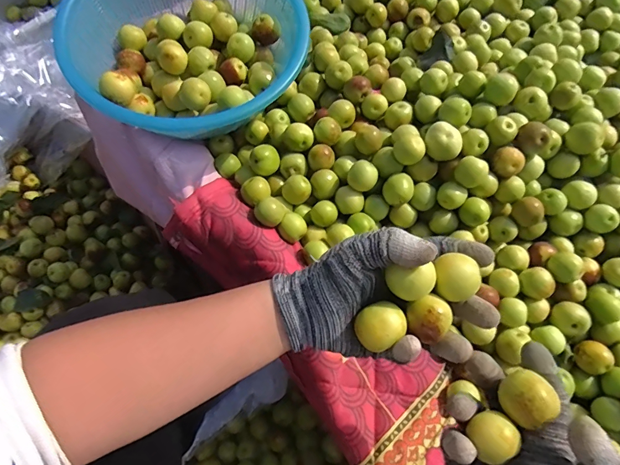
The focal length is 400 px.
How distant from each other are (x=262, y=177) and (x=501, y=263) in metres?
0.292

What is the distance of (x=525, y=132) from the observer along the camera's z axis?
449mm

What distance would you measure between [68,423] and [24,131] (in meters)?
0.696

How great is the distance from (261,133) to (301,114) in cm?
5.8

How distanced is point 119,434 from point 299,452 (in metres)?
0.358

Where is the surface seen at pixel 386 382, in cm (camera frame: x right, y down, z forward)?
(8.0, 15.8, 42.3)

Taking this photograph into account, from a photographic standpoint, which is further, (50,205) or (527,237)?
(50,205)

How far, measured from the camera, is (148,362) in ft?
0.873

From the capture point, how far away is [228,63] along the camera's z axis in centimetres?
47.1

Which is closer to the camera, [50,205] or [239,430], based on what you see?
[239,430]

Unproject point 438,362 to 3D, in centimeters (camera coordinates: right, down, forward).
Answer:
(14.0, 14.3, 44.0)

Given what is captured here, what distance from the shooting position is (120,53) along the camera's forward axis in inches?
19.34

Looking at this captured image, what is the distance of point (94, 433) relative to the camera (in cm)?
26.4

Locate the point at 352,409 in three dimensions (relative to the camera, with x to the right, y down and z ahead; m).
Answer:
(0.042, 0.178, 0.402)

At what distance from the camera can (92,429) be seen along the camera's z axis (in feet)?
0.859

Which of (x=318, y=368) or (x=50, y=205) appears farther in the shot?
(x=50, y=205)

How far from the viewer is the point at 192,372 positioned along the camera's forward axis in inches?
10.78

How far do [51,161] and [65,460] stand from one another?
668mm

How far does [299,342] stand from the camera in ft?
0.977

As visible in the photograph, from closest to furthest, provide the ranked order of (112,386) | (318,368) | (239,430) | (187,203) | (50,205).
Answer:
(112,386), (318,368), (187,203), (239,430), (50,205)

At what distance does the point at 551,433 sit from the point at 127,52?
581mm

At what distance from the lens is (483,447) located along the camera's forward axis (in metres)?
0.269

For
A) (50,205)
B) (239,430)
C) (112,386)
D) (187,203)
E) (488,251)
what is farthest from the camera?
(50,205)
